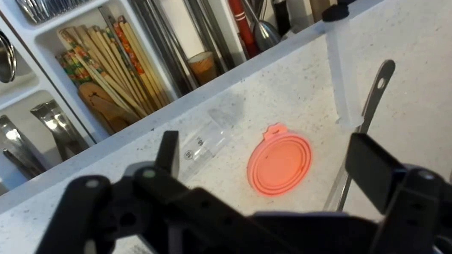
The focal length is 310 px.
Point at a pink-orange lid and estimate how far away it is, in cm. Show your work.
Position in the image: (279, 163)
Edge pixels: (260, 193), (297, 134)
Apparent size = sqrt((297 - 260)^2 + (193 - 134)^2) = 70 px
Physical size: about 9.1 cm
Depth = focal length * physical size / apparent size = 310 * 9.1 / 70 = 40.3 cm
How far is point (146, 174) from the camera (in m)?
0.113
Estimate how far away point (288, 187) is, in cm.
42.0
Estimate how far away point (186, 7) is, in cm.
44.5
